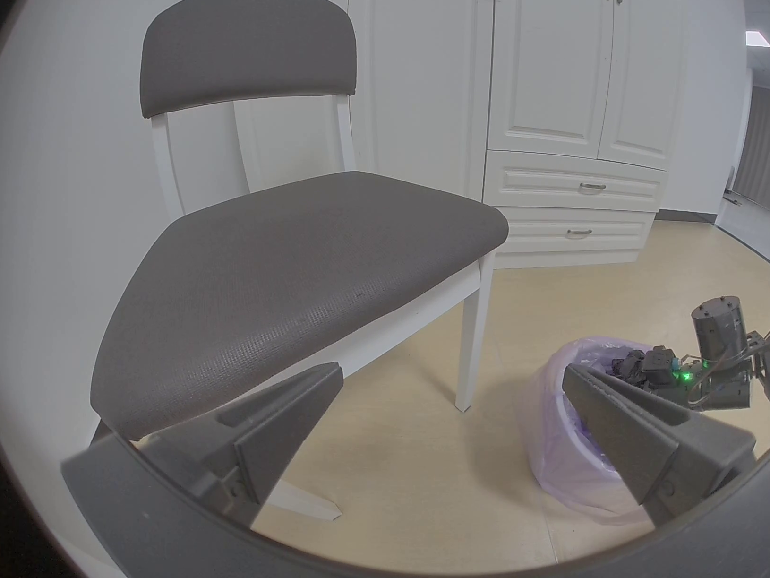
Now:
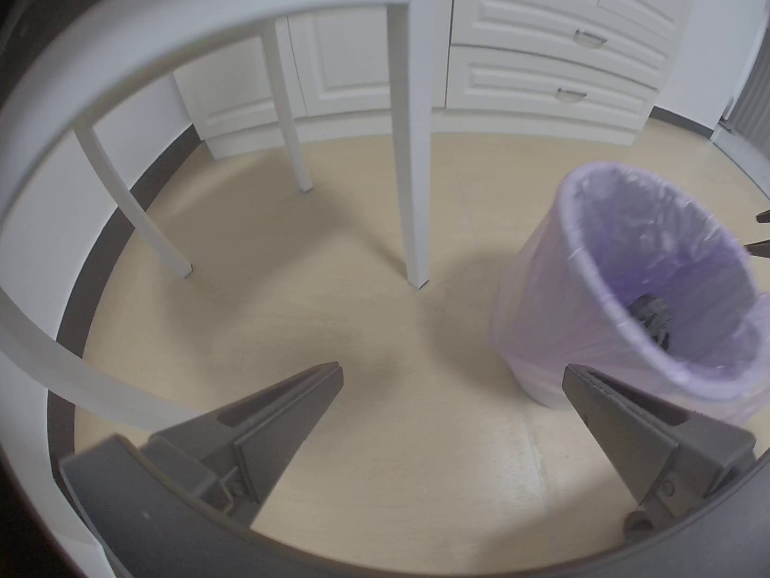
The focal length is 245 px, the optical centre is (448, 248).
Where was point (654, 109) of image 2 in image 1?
[658, 214]
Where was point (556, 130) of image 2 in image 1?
[568, 261]
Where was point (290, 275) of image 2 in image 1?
[361, 396]
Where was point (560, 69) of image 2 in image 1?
[568, 215]
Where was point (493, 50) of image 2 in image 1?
[515, 207]
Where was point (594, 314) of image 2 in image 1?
[567, 443]
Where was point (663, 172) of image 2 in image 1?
[665, 282]
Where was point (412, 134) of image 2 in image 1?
[474, 338]
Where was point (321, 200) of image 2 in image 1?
hidden
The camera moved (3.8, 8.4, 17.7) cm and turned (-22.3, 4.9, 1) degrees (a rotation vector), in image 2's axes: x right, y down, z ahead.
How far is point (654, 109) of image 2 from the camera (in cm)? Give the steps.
Same point in image 1: (658, 214)
Lens distortion: too large to triangulate
Depth by eye ≈ 121.3 cm
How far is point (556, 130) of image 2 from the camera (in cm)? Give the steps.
Same point in image 1: (568, 261)
Lens distortion: too large to triangulate
Depth by eye ≈ 76.4 cm
